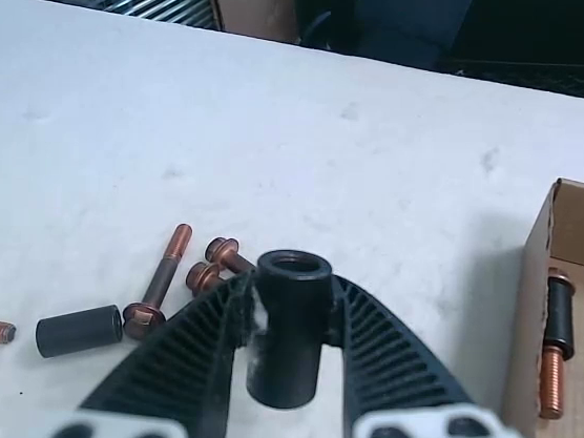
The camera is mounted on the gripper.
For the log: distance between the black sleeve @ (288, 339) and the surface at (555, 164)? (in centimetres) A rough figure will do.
roughly 28 centimetres
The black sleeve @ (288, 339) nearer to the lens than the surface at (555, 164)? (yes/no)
yes
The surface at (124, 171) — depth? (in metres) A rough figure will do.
roughly 0.32 metres
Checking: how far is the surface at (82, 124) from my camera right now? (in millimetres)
roughly 368 millimetres
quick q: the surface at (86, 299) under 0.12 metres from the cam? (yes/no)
no
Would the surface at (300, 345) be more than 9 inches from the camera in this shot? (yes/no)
no
